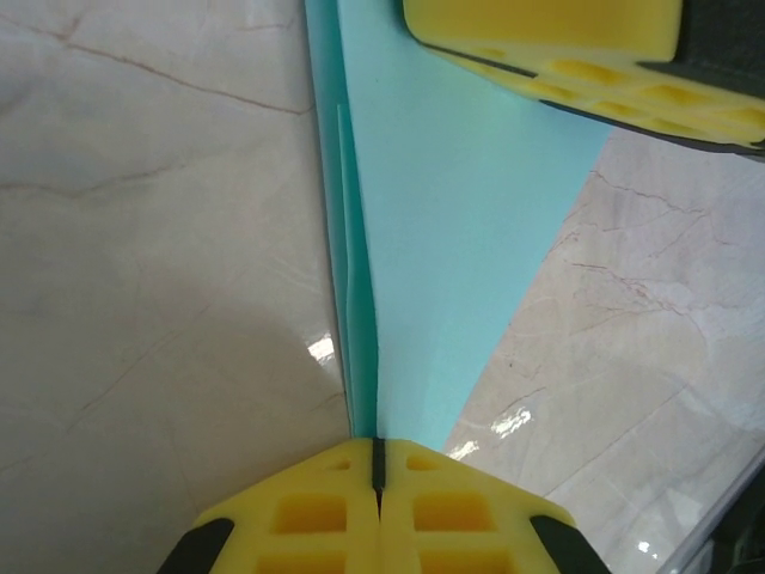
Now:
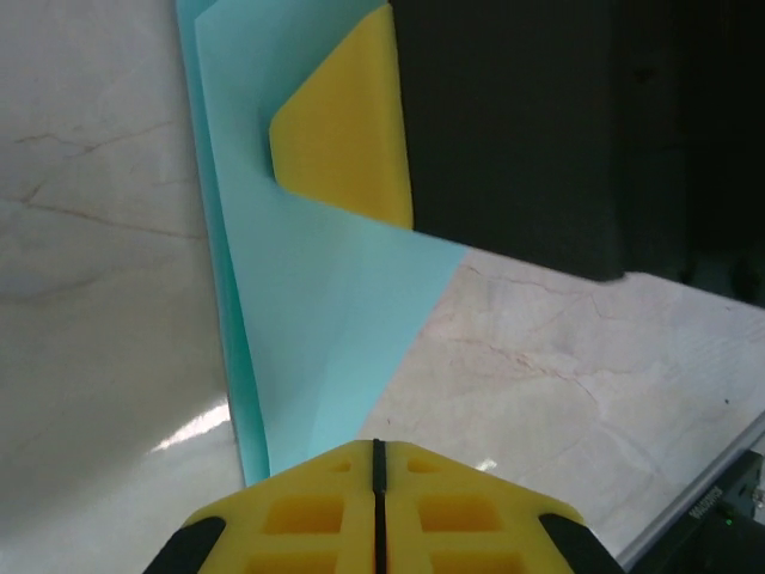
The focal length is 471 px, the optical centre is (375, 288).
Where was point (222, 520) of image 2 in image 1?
on the gripper
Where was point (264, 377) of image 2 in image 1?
[380, 309]
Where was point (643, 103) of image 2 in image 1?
out of view
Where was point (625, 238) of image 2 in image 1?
moved
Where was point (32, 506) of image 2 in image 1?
[109, 484]
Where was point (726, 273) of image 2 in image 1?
moved
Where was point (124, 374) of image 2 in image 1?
[213, 305]
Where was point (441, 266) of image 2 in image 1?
[570, 170]
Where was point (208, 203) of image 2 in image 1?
[310, 63]
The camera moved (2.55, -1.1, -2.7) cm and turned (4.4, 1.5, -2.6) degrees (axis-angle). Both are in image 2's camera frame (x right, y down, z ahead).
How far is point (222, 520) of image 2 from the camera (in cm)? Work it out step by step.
In image 1: it moves with the camera, so can't triangulate
Estimated depth ≈ 6.3 cm
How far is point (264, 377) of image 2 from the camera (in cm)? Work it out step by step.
In image 1: (380, 309)
Lens distortion: small
With the camera's turn undone = (380, 309) rotated by (-4.4, -1.5, 2.6) degrees = (366, 345)
Disparity in x = 366 - 264 = 102 px
Pixels from centre = 366 - 375 = -9 px
Depth = (focal length × move right - pixels from centre × move ahead) / disparity = (471 × 2.55 - (-9) × (-2.7)) / 102 = (1201.05 - 24.3) / 102 = 1176.75 / 102 = 11.5 cm
